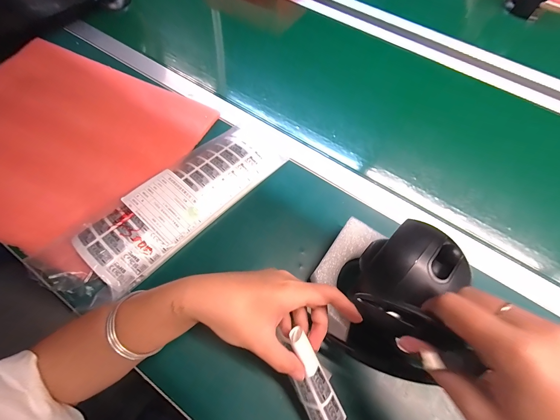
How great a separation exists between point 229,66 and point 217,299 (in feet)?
3.581

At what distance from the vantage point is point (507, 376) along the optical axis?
134 millimetres

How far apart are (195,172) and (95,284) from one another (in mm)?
190

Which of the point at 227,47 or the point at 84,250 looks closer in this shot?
the point at 84,250

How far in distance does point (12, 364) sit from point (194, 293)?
181 mm

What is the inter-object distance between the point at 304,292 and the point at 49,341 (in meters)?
0.252

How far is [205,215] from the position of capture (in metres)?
0.356

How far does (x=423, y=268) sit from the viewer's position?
20.8cm

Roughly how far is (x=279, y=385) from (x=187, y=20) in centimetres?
112.5

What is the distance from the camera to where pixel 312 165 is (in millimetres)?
418

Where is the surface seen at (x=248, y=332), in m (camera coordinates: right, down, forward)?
(-0.026, 0.101, 0.208)

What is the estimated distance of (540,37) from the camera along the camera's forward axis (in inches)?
34.95

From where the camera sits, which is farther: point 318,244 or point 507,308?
point 318,244

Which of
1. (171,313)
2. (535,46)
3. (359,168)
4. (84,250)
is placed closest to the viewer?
(171,313)

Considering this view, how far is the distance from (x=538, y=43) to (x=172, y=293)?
4.562 ft

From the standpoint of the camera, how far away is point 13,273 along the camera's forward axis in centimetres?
110.5

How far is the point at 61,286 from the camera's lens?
0.282 m

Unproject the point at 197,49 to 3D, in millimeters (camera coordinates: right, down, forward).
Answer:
(-326, -632, 1000)

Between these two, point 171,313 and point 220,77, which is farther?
point 220,77

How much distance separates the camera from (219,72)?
1080mm

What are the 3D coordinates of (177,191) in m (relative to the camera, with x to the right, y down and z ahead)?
(-0.143, -0.026, 0.352)

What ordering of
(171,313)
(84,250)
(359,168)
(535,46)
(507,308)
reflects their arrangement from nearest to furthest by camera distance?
1. (507,308)
2. (171,313)
3. (84,250)
4. (359,168)
5. (535,46)

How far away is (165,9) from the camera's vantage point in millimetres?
832
